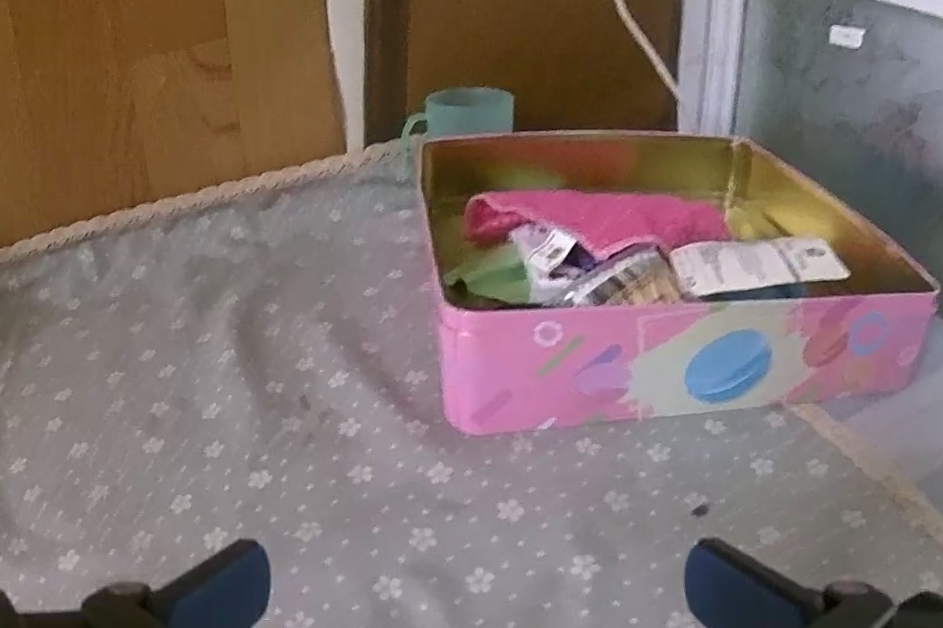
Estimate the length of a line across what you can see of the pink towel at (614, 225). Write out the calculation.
Actual size ≈ 20.2 cm
Edge pixels: (464, 219), (728, 231)
Size in the image = √((728 − 464)² + (231 − 219)²) = 264 px
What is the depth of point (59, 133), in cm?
44.0
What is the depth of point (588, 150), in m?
0.565
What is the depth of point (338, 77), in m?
0.546
